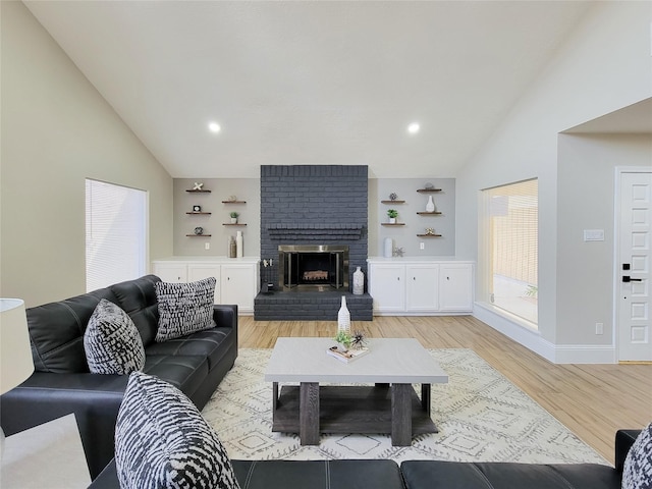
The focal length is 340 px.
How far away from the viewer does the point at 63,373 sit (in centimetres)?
185

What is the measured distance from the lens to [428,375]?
209 cm

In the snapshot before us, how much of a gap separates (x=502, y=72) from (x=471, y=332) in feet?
10.4

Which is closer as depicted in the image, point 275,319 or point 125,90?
point 125,90

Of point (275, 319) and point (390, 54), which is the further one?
point (275, 319)

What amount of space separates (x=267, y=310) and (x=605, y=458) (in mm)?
4032

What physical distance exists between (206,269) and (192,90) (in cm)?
259

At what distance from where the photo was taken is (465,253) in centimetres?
557

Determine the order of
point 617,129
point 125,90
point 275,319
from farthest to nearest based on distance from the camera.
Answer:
point 275,319 → point 125,90 → point 617,129

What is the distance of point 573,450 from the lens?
2084 mm

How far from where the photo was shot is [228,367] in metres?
3.07

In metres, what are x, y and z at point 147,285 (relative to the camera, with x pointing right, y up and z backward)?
(-1.56, -0.36, -2.93)

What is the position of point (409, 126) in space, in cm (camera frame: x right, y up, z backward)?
(113, 160, -459)

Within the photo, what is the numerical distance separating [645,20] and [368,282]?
4146mm

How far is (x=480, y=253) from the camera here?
5191mm

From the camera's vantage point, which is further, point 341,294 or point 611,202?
point 341,294

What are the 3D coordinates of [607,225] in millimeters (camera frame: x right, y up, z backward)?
(2901, 194, -3471)

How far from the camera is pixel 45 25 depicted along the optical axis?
3162 millimetres

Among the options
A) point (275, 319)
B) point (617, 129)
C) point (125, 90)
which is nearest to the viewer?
point (617, 129)

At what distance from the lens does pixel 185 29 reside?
3242mm

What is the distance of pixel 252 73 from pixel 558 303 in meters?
4.10

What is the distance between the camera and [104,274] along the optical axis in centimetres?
428

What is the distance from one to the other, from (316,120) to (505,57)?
225 centimetres
